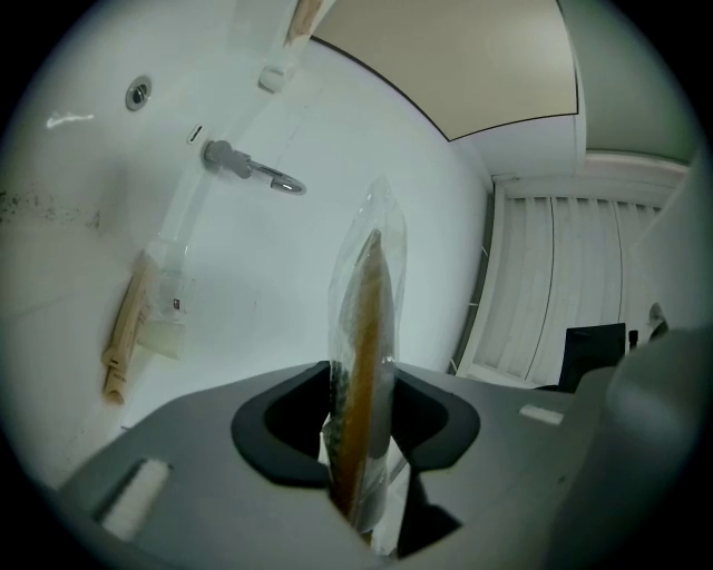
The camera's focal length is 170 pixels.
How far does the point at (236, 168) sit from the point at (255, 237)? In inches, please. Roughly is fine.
7 inches.
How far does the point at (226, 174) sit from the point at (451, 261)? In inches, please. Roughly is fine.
50 inches.
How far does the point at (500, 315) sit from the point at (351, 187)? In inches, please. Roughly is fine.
70 inches.
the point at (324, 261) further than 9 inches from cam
Yes.
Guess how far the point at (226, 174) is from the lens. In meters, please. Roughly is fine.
0.32 meters.
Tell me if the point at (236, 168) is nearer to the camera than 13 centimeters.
No.
